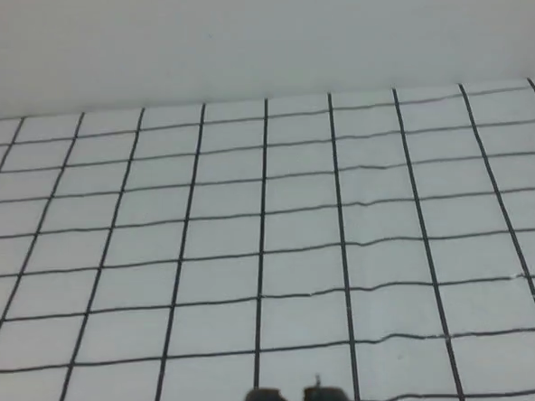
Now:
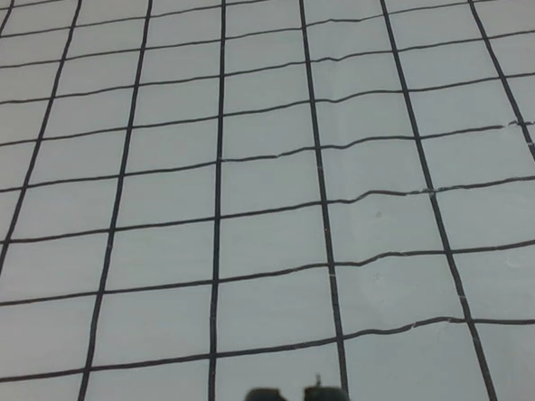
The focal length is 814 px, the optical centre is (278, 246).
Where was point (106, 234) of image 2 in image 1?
[159, 361]
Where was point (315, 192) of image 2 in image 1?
[344, 331]
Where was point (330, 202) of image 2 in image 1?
[357, 342]
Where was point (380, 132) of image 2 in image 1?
[403, 277]
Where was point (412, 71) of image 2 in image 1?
[432, 220]
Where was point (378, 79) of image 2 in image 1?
[401, 226]
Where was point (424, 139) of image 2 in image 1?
[441, 286]
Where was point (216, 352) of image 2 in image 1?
out of view
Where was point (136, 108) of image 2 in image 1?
[186, 242]
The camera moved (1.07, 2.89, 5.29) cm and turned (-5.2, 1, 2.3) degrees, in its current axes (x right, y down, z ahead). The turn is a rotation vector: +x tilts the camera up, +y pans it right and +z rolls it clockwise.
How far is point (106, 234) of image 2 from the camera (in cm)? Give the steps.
Match in image 1: (159, 361)
Lens distortion: small
With the camera's turn undone = (159, 361) rotated by (5.2, -1, -2.3) degrees = (149, 292)
Shift in y = 292 − 234 = 58 px
Pixels from centre = 292 − 246 = 46 px
Depth = (focal length × move down − pixels from centre × move ahead) / shift = (814 × 2.89 − 46 × 5.29) / 58 = (2352.46 − 243.34) / 58 = 2109.12 / 58 = 36.4 cm
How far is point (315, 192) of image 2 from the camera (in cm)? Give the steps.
Match in image 1: (344, 331)
Lens distortion: small
With the camera's turn undone = (344, 331) rotated by (5.2, -1, -2.3) degrees = (331, 254)
Shift in y = 254 − 192 = 62 px
Pixels from centre = 254 − 246 = 8 px
Depth = (focal length × move down − pixels from centre × move ahead) / shift = (814 × 2.89 − 8 × 5.29) / 62 = (2352.46 − 42.32) / 62 = 2310.14 / 62 = 37.3 cm
